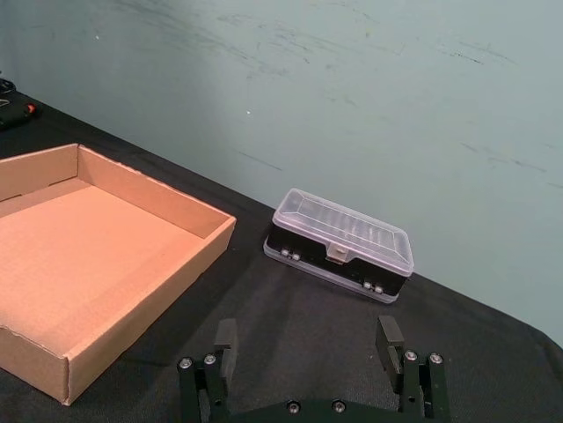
what depth is the box at pixel column 339, row 245 at
Give it in inches. Number only.
Answer: 14.0
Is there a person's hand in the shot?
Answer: No, none visible.
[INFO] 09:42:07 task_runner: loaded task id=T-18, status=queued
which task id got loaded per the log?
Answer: The loaded task id is T-18.
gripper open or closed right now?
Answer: The gripper is open.
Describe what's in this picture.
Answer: An open cardboard tray and a small plastic case with a clear lid sit on a black cloth in front of a scuffed pale blue-green wall, with gripper fingers at the bottom edge.
Find the depth of the surface at column 180, row 77. Give it in inches. Number only.
Answer: 29.3
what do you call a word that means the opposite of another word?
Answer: An antonym
